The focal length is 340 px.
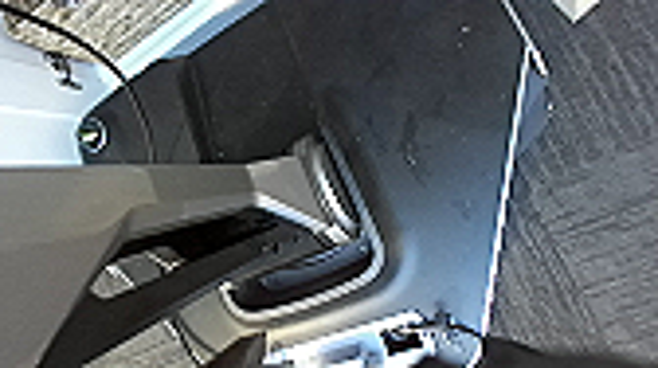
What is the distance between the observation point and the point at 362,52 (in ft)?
1.365

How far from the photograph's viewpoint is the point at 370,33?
0.413 metres

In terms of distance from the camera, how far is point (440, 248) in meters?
0.375

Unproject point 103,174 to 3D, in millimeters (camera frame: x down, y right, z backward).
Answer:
(-6, -95, -149)

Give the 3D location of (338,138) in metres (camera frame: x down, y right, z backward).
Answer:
(-0.059, 0.023, -0.421)

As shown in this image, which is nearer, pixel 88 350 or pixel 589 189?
pixel 88 350

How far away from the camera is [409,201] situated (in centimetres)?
38.9

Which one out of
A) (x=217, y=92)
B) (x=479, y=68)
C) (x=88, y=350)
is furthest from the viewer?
(x=217, y=92)

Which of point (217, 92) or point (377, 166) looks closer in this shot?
point (377, 166)

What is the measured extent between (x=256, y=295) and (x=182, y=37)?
0.594 meters

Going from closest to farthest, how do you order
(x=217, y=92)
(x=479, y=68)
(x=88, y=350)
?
(x=88, y=350), (x=479, y=68), (x=217, y=92)

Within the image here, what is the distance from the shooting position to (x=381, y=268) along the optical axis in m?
0.374

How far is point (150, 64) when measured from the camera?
0.541m

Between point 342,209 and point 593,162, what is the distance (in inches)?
19.69

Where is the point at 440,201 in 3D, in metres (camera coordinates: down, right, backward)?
(0.016, 0.133, -0.377)

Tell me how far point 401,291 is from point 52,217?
341 millimetres

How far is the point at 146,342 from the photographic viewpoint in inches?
34.98

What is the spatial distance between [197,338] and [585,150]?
68.9 cm

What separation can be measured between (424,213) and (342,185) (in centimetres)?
9.8

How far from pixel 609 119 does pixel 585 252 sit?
229mm

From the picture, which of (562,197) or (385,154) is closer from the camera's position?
(385,154)

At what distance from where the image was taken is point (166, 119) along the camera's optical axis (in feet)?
1.711

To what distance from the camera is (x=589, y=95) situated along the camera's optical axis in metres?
0.572
